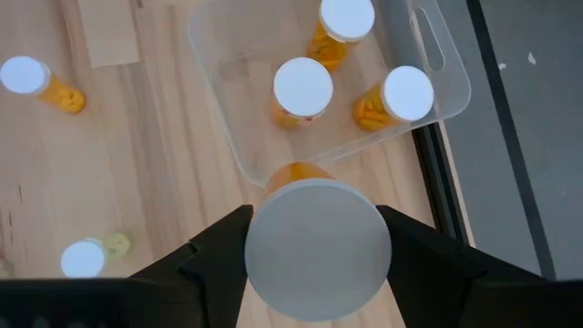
How far away does the spot at (46,234) sit from the point where this was shot? 0.245 metres
Can you tell how much farther the camera is from the spot at (568,49) than from the spot at (77,76)? 1.183 metres
Is the spot at (168,117) further back in the scene than the spot at (474,139)? True or false? false
Depth reading at the spot at (374,119)? 0.273 metres
